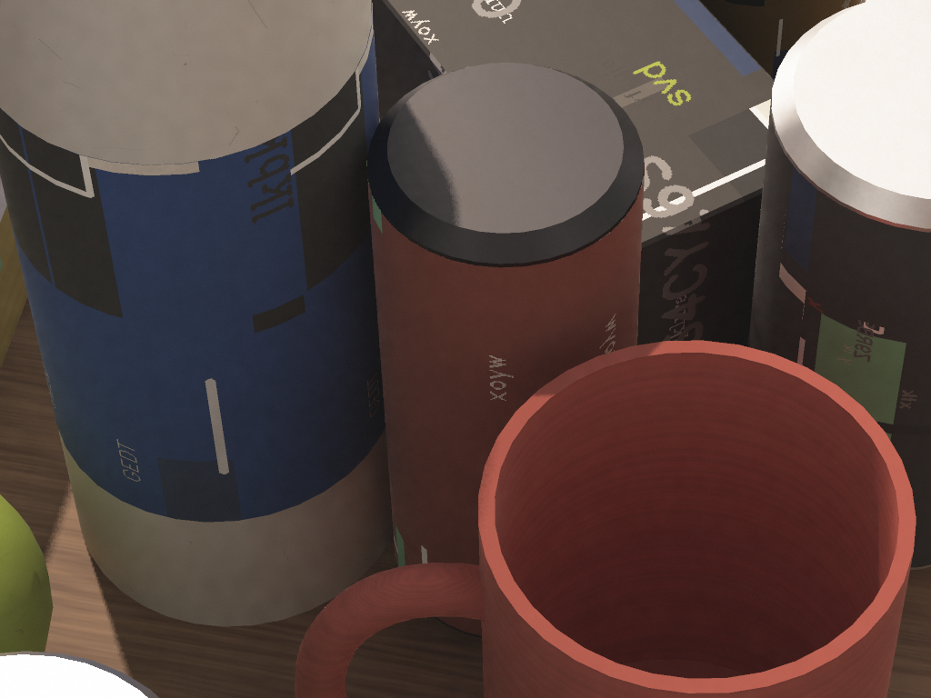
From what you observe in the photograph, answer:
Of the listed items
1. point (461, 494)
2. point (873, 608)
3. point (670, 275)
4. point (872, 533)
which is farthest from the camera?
point (670, 275)

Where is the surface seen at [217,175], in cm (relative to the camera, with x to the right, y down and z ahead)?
(-4.5, -3.2, 49.0)

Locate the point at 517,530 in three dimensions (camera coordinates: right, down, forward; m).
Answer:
(0.010, 0.035, 0.518)

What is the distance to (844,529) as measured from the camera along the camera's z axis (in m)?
0.521

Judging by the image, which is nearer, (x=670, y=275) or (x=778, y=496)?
(x=778, y=496)

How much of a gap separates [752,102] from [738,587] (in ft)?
0.373

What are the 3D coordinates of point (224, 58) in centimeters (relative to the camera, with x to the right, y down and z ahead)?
(-4.2, -5.1, 46.9)

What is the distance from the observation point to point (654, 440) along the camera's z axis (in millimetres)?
527

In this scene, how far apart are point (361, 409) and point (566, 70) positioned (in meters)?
0.099

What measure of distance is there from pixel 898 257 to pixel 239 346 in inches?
5.13

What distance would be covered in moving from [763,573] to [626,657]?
0.152 ft

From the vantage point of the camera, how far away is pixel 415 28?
0.621 meters

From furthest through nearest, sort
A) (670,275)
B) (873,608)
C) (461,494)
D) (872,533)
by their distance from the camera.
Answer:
1. (670,275)
2. (461,494)
3. (872,533)
4. (873,608)

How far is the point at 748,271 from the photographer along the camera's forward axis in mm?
605

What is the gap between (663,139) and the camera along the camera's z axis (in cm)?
59.6

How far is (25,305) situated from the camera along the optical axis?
2.176 ft

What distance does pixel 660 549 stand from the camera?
55.6cm

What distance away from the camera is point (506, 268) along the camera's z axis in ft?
1.628

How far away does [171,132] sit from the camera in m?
0.479

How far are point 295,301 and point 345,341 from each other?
0.082 feet

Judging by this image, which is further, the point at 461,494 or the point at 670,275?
the point at 670,275

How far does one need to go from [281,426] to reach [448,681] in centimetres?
7.8

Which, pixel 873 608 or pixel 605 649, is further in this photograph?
pixel 605 649
